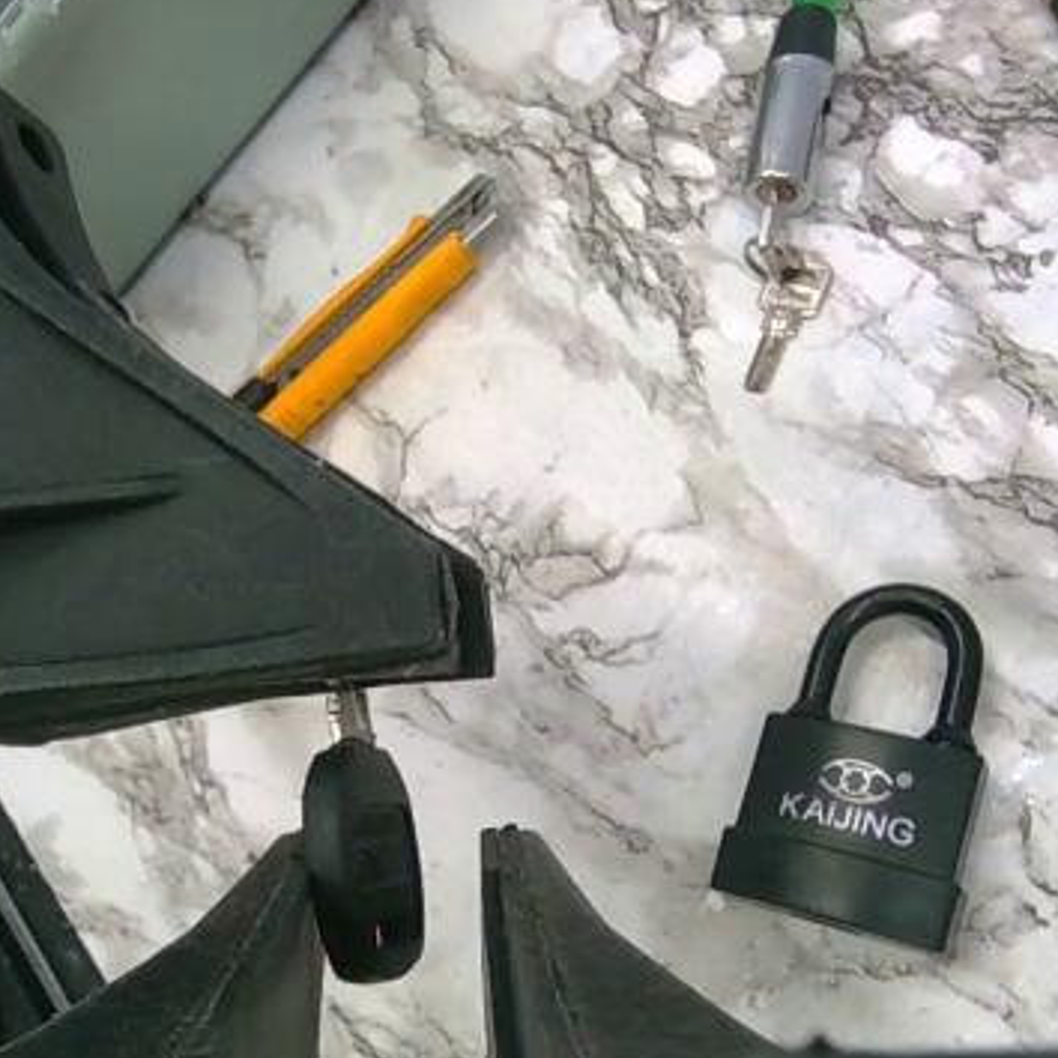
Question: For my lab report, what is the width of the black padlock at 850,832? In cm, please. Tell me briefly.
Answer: Something like 5.1 cm.

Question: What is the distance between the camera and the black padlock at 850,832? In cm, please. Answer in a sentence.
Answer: The depth is 27.4 cm.

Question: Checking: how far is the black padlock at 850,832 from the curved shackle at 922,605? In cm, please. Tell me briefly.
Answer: About 6.2 cm.

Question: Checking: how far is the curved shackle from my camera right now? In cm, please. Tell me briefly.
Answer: Estimated at 29.1 cm.

